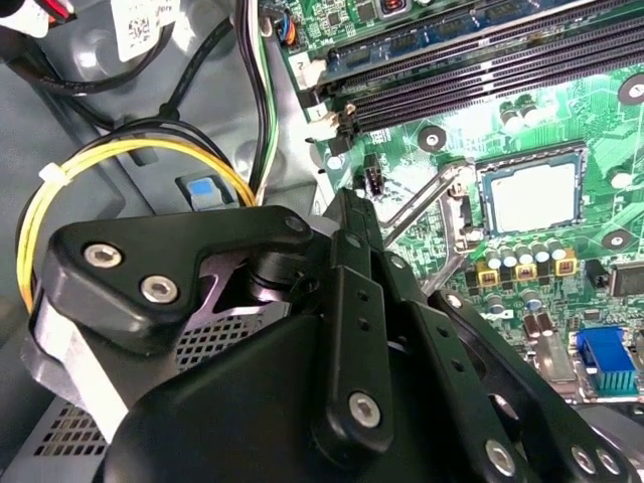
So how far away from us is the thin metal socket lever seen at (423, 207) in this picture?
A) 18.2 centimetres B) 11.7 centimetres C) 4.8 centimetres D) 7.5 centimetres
A)
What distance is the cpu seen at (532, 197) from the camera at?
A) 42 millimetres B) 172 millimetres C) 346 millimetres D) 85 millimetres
B)
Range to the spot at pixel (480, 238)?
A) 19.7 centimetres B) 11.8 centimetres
A)
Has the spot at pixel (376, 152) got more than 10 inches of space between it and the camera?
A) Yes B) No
B)
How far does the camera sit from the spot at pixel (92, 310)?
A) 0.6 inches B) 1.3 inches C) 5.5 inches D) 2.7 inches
D)
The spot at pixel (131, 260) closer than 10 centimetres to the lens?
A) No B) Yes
B)
